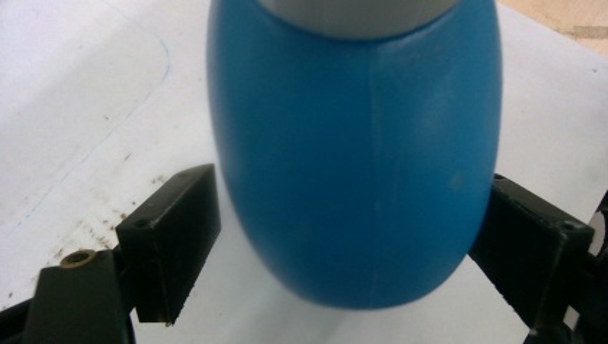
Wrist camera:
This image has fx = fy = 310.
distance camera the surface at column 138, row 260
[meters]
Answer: 0.068 m from the camera.
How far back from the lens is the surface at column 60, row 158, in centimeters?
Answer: Close to 22.9 cm.
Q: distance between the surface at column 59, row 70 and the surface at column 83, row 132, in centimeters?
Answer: The distance is about 6.5 cm.
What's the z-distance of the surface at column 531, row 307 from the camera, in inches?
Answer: Its depth is about 2.8 in.
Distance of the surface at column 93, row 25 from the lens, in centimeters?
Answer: The camera is 26.6 cm from the surface at column 93, row 25.
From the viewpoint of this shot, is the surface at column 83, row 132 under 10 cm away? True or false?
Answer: false
